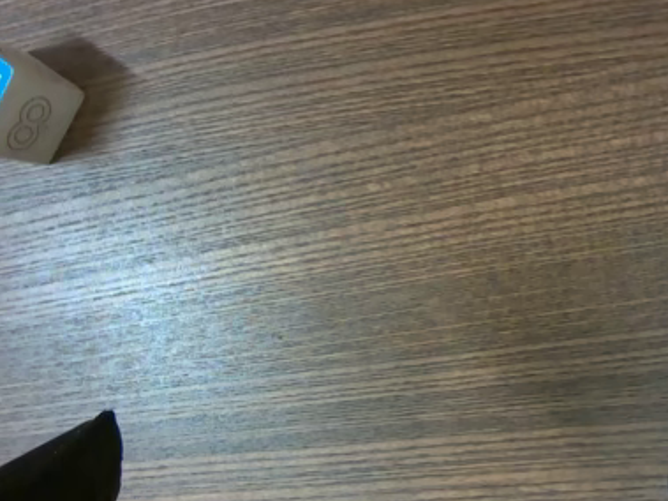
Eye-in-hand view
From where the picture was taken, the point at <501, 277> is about 17.0 centimetres away.
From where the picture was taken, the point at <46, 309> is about 21.5 centimetres away.
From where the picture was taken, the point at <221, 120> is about 19.4 centimetres away.
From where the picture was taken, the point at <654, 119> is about 15.6 centimetres away.
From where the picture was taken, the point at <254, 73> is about 19.0 centimetres away.
